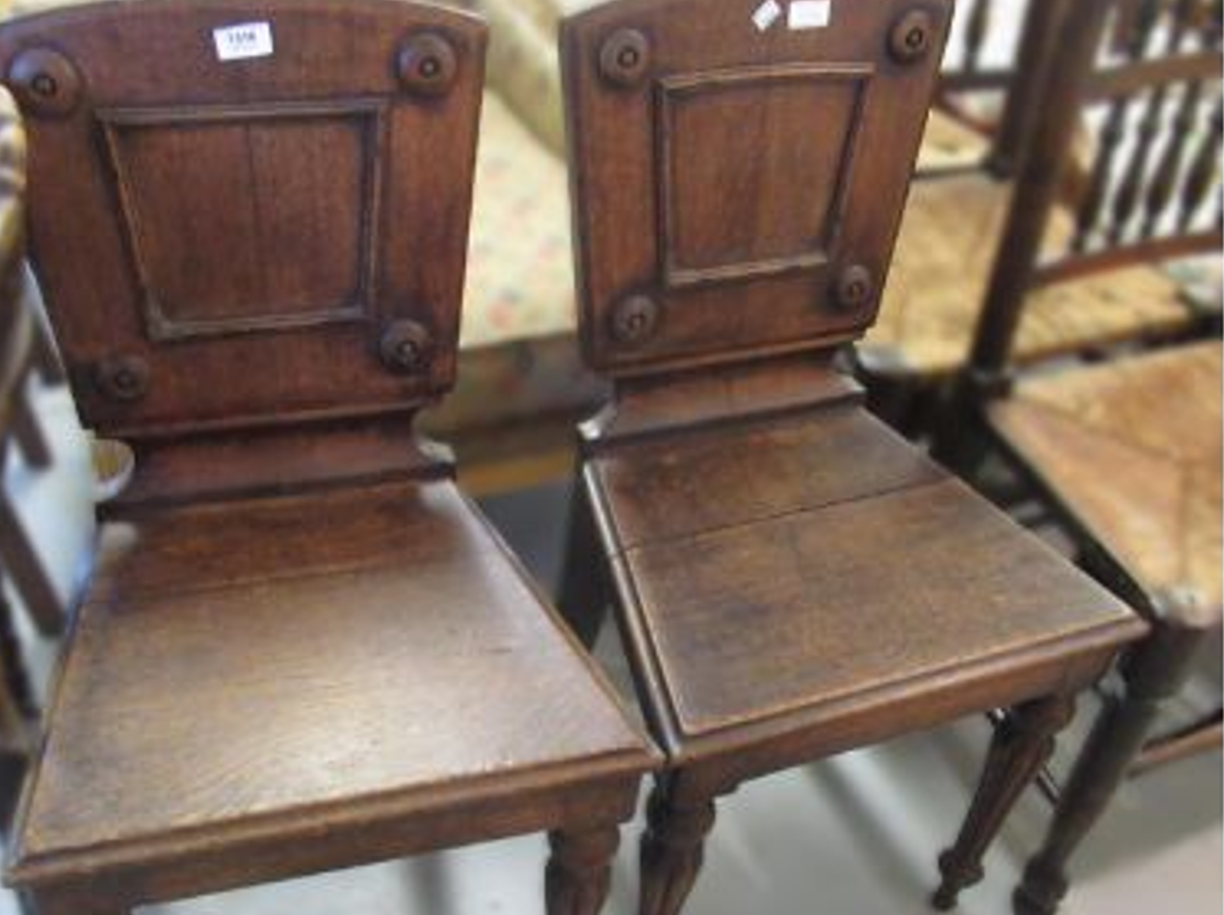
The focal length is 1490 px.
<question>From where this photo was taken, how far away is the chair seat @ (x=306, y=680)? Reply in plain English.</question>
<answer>The chair seat @ (x=306, y=680) sits 1051 mm from the camera.</answer>
